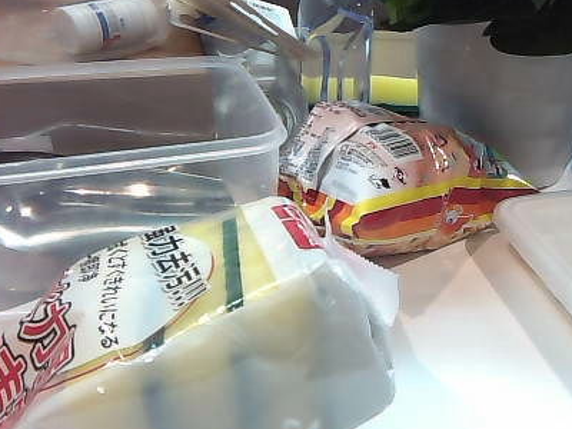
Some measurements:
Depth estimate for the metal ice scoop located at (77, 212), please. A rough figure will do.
I'd say 13 in.
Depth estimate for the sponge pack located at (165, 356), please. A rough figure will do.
I'd say 9 in.
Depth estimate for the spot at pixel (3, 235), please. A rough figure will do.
I'd say 13 in.
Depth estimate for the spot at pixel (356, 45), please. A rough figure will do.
I'd say 20 in.
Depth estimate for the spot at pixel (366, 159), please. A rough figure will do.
I'd say 14 in.
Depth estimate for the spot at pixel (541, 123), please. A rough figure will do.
I'd say 17 in.
